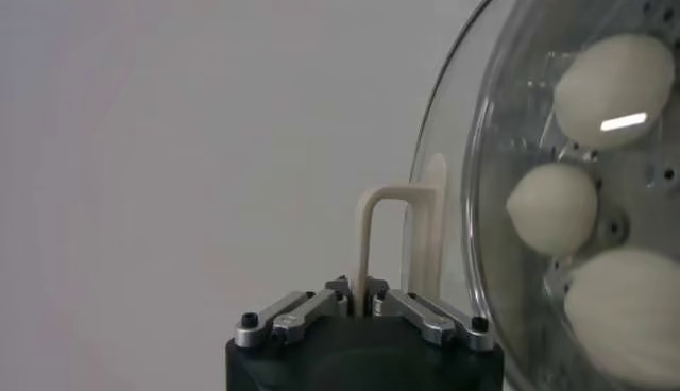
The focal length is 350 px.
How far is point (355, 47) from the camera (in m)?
0.574
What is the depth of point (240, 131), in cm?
57.6
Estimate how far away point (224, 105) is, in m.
0.577
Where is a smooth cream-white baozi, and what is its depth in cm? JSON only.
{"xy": [612, 89], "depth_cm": 23.7}
